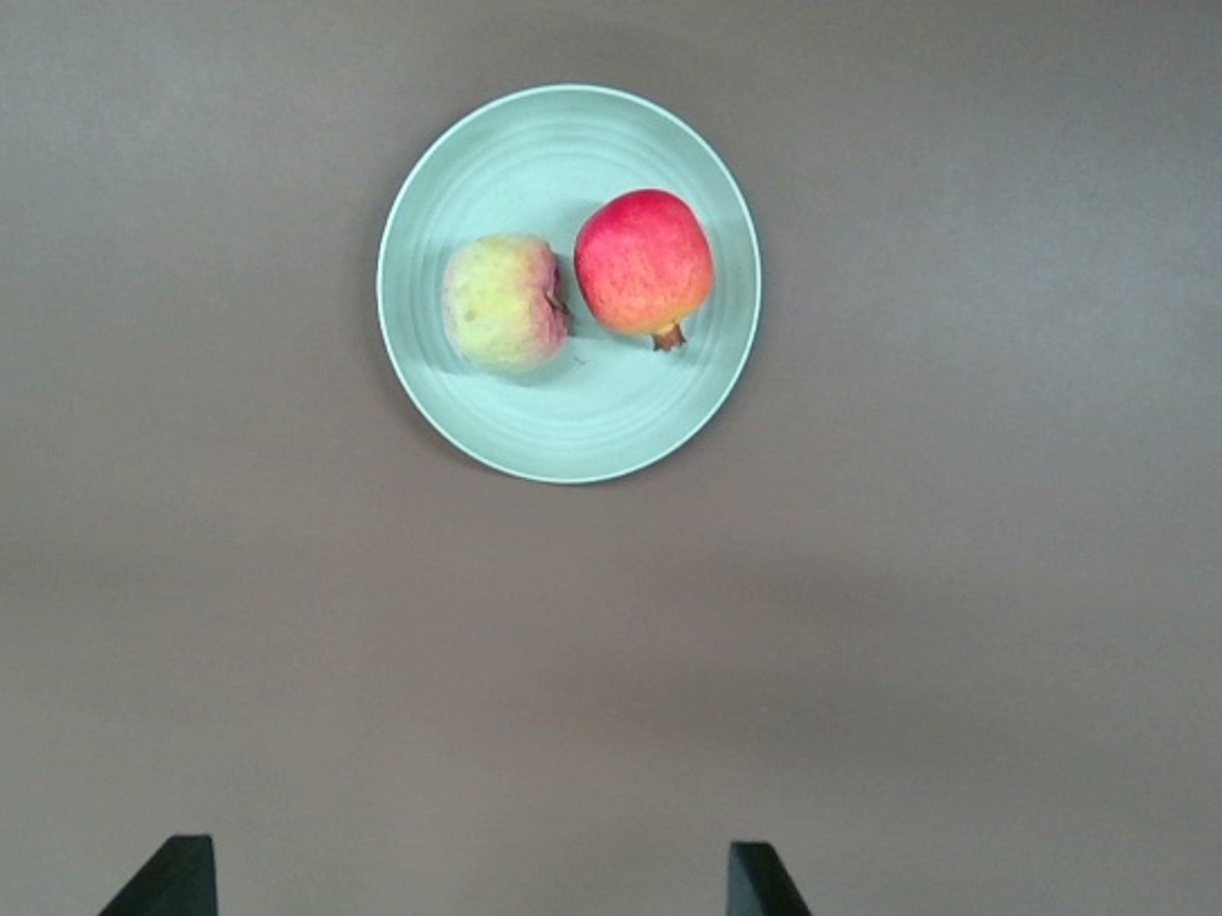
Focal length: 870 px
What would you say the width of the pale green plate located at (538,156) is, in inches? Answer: Around 8.9in, I'd say.
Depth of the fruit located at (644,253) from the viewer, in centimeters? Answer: That's 45.8cm.
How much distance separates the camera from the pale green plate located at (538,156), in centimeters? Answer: Roughly 51.1cm from the viewpoint.
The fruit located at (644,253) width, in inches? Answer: My estimate is 3.0in.
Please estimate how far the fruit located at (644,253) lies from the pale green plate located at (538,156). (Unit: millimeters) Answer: They're about 107mm apart.
